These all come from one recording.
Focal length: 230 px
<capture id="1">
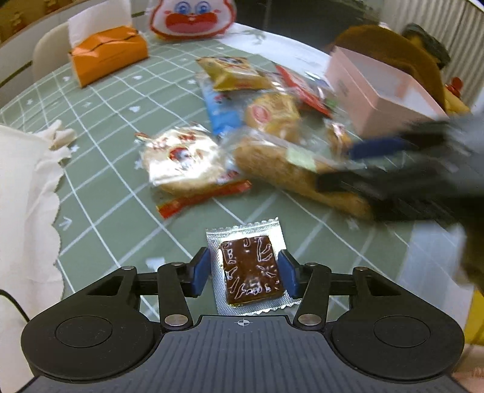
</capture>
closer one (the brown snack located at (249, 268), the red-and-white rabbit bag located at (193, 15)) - the brown snack
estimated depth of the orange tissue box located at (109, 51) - 30.2 cm
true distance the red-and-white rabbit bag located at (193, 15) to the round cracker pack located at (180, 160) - 43.3 cm
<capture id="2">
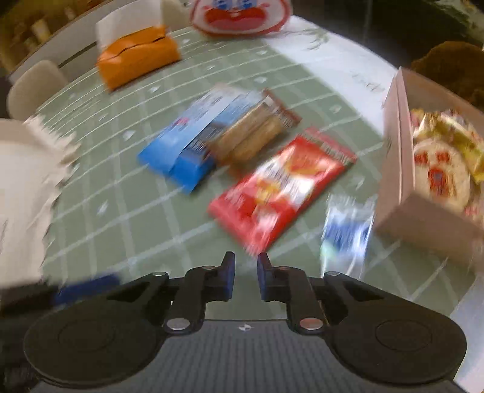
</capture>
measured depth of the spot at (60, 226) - 21.4 cm
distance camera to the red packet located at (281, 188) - 19.1 cm
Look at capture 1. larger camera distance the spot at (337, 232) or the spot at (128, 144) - the spot at (128, 144)
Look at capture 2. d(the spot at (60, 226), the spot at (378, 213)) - 34.9 cm
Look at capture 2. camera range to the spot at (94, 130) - 29.3 cm
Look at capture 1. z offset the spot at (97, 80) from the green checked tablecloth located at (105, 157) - 10.2 cm
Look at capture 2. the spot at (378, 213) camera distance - 17.1 cm
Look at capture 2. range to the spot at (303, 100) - 25.9 cm
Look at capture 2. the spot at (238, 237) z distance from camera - 18.3 cm
